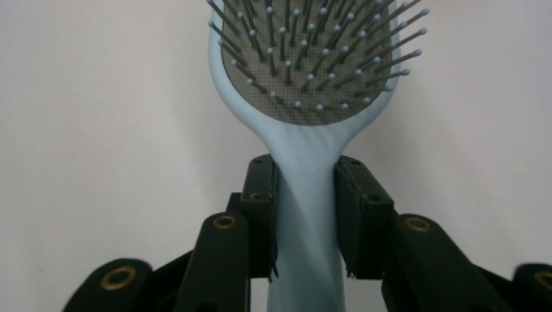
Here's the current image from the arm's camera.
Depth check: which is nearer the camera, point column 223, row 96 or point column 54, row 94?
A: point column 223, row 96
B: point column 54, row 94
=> A: point column 223, row 96
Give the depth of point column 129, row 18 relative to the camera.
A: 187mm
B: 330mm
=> A: 187mm
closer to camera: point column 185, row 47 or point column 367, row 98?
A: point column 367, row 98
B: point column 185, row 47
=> A: point column 367, row 98
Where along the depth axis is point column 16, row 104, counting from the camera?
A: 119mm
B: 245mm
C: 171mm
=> C: 171mm
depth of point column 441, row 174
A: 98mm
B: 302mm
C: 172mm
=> C: 172mm
